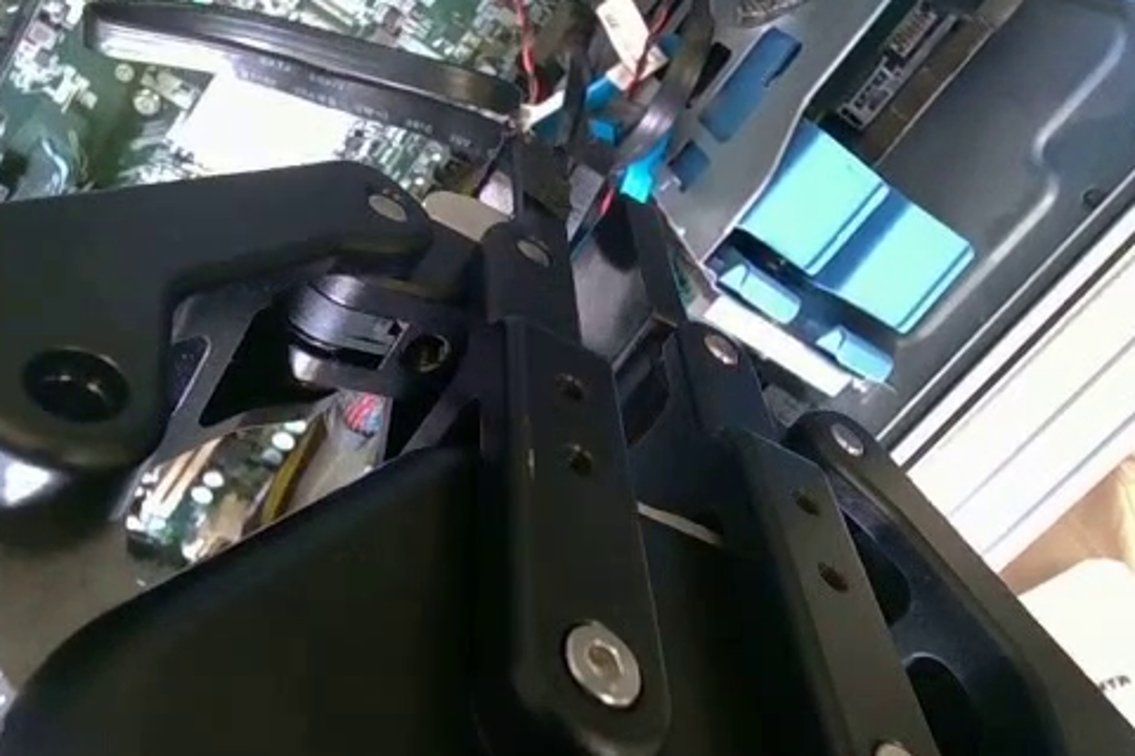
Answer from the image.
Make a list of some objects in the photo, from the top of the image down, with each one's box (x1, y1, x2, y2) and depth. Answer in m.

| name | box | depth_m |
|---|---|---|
| black ribbon cable | [85, 0, 523, 158] | 0.161 |
| black power cable | [85, 0, 523, 118] | 0.164 |
| black power cable | [560, 43, 594, 161] | 0.265 |

